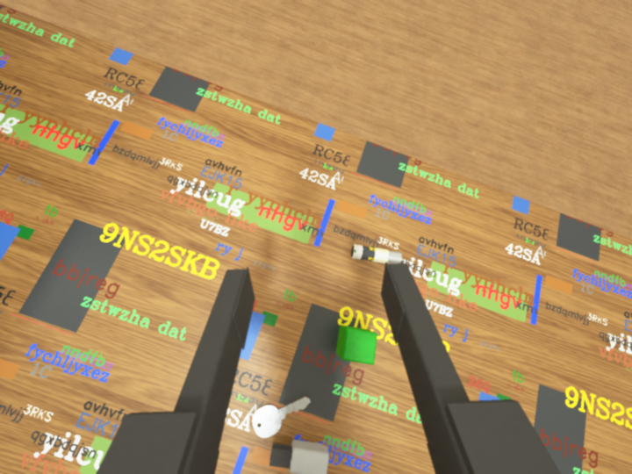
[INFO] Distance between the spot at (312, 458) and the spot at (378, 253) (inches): 7.4 inches
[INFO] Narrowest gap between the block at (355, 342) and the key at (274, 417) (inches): 1.8 inches
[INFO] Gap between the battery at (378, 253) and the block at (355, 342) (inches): 2.6 inches
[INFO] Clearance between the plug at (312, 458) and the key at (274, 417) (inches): 0.2 inches
